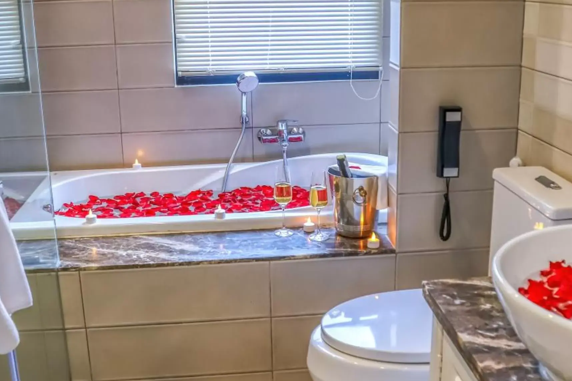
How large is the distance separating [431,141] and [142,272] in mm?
1063

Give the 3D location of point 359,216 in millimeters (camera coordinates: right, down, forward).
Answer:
(266, 92, 2428)

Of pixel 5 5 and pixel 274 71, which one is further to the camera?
pixel 274 71

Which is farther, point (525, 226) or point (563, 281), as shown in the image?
point (525, 226)

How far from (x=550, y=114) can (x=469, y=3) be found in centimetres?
44

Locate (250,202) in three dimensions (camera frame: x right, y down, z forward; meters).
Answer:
(-0.16, 0.05, 2.95)

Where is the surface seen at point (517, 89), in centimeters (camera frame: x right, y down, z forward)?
(78, -34, 224)

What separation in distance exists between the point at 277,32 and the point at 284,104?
34 cm

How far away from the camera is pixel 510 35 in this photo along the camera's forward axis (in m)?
2.18

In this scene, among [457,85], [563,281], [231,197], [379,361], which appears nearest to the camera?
[563,281]

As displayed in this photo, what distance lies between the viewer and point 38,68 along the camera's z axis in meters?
2.62

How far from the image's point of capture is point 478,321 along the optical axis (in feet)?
3.96

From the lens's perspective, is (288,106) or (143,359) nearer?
(143,359)

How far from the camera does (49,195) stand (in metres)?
2.32

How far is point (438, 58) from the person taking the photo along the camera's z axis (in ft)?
7.14

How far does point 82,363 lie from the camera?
2.36 m

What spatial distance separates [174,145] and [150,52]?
45cm

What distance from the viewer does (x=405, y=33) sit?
7.01 ft

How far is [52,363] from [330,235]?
3.38 ft

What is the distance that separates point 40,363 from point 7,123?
742 mm

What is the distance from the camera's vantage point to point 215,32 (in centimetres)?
311

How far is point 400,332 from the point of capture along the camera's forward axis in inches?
73.0

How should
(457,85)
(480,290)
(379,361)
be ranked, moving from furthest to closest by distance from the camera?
1. (457,85)
2. (379,361)
3. (480,290)
